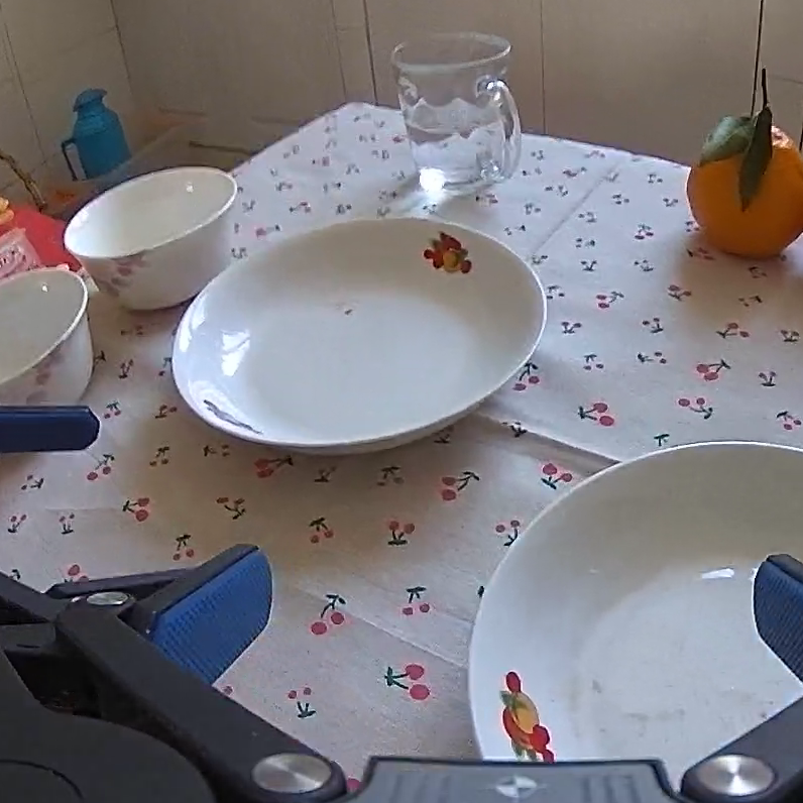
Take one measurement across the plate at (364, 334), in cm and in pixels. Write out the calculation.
True size: about 18.1 cm
Edges: (176, 384), (541, 289)
Size in pixels = sqrt((541 - 176)^2 + (384 - 289)^2) = 377 px
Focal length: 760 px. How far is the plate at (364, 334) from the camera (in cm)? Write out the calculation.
Depth = focal length * true size / size in pixels = 760 * 18.1 / 377 = 36.5 cm
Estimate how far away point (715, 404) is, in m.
0.348
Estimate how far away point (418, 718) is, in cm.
23.7
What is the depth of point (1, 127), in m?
1.436
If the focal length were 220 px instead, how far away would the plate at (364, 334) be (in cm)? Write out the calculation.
Depth = focal length * true size / size in pixels = 220 * 18.1 / 377 = 10.6 cm
